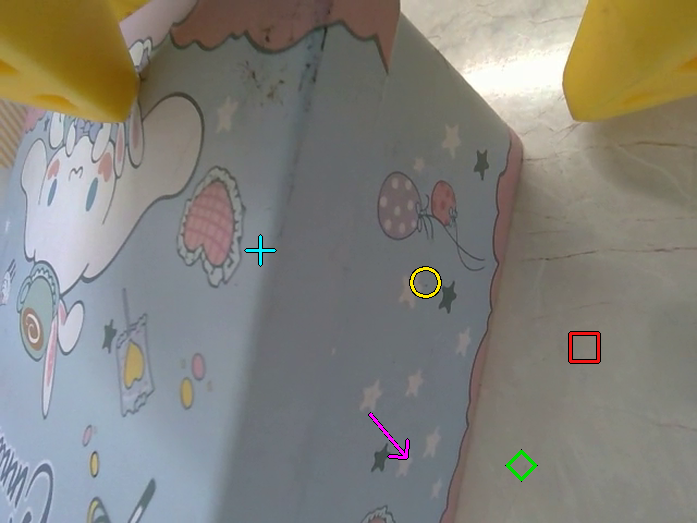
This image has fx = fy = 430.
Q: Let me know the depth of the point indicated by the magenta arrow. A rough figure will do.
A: 3 inches
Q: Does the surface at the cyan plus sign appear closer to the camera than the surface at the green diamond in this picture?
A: yes
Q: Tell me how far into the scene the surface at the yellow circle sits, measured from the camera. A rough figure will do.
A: 3 inches
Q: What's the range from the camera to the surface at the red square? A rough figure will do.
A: 4 inches
